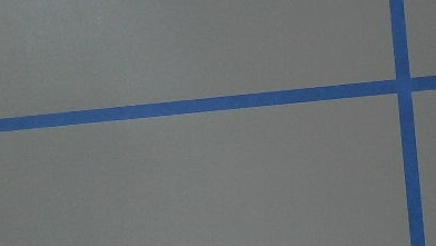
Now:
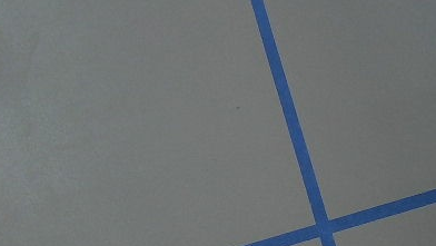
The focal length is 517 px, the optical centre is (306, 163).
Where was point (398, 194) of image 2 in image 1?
out of view
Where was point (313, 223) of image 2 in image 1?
[393, 77]
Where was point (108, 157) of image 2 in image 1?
out of view
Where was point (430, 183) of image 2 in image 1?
out of view
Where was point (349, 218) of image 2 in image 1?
[433, 79]
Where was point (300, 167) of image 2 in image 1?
[392, 15]
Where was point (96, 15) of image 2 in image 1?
out of view
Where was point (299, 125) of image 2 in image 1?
out of view
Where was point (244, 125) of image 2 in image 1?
out of view
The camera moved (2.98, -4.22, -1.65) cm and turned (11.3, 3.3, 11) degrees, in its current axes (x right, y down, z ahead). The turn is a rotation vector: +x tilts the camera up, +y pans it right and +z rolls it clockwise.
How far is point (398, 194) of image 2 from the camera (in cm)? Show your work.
Same point in image 1: out of view, so can't triangulate
Depth by eye ≈ 39.4 cm
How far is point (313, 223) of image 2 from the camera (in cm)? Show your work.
Same point in image 1: (393, 77)
Lens distortion: small
Without the rotation = (393, 77) rotated by (-11.3, -3.3, -11) degrees = (354, 168)
Disparity in y = 168 − 223 = -55 px
Pixels from centre = 168 − 163 = 5 px
Depth = (focal length × move down − pixels from centre × move ahead) / disparity = (517 × (-4.22) − 5 × (-1.65)) / (-55) = (-2181.74 − (-8.25)) / (-55) = -2173.49 / (-55) = 39.5 cm
